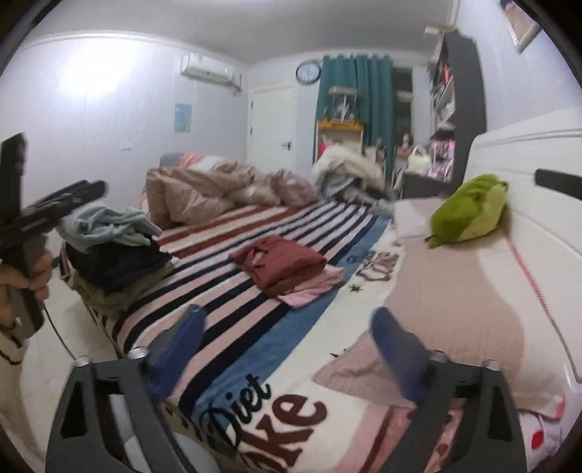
distance camera to the surface at <256, 110> = 10.7 feet
distance from camera to the surface at <136, 148> = 6.4 feet
the surface at <410, 128> depth from viewpoint = 7.7 feet
viewer distance to the surface at <356, 119> = 8.2 feet
Distance (the surface at <136, 148>, the surface at <401, 100>) = 11.2 feet
camera distance difference the surface at <401, 100> vs the surface at <300, 231> = 4.3 feet
the surface at <215, 144> depth estimate = 9.9 feet
